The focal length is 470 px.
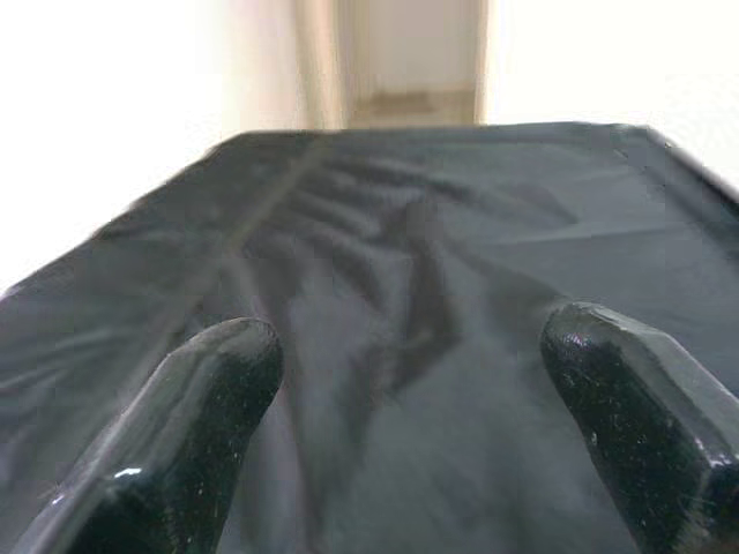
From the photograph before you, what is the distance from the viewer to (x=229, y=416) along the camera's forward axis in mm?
76

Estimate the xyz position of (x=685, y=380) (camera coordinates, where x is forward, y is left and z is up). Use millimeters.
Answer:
(66, -44, -15)

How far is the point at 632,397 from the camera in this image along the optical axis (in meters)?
0.07

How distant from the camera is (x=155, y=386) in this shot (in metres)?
0.07

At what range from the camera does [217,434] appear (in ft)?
0.23

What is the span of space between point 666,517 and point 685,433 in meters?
0.01

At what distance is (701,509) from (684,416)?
0.01m

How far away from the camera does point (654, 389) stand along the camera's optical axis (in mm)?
67

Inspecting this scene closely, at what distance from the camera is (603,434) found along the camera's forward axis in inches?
3.19

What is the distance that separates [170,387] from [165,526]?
0.73 inches

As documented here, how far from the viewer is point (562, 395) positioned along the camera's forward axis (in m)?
0.10

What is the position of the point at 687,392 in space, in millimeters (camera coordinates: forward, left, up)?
(65, -43, -16)

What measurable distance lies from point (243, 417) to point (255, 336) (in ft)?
0.05

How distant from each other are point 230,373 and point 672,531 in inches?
2.74

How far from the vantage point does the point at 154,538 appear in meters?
0.06

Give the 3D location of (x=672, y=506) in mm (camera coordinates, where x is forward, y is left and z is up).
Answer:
(65, -41, -32)

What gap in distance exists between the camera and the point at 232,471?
7.9cm
